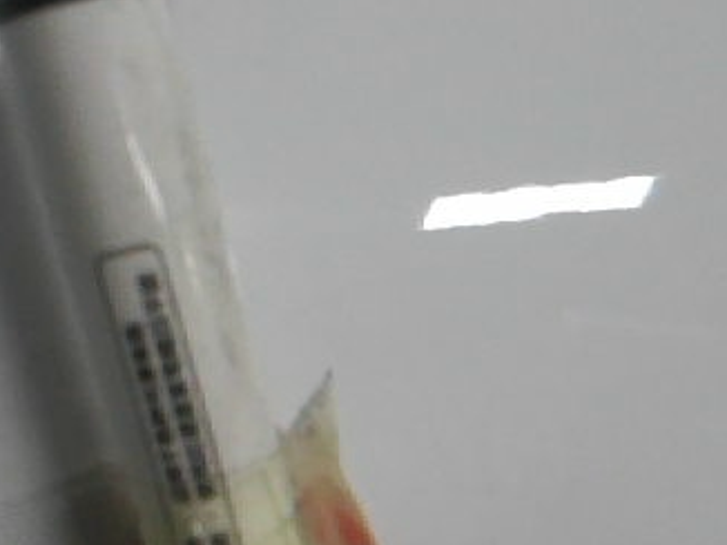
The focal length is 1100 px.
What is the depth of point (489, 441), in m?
0.14
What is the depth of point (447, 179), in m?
0.13
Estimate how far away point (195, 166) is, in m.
0.10
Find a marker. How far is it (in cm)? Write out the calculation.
Position in the image: (97, 90)
Opposite edges: (119, 468), (272, 428)
Apparent size = sqrt((272 - 119)^2 + (468 - 428)^2) = 158 px
True size ≈ 1.5 cm
Depth = focal length * true size / apparent size = 1100 * 1.5 / 158 = 10.4 cm
